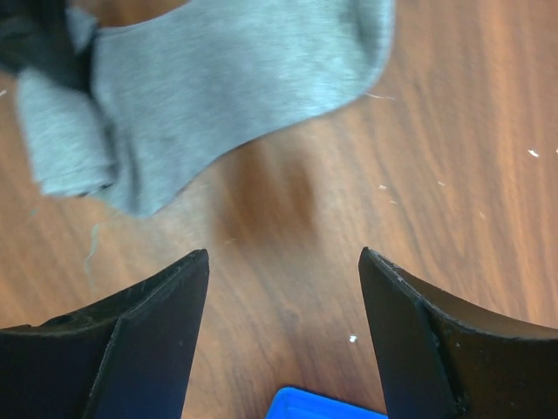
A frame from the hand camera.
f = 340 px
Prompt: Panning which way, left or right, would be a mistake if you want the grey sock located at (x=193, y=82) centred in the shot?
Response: Right.

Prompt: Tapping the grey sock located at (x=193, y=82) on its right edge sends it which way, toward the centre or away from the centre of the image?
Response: Away from the centre.

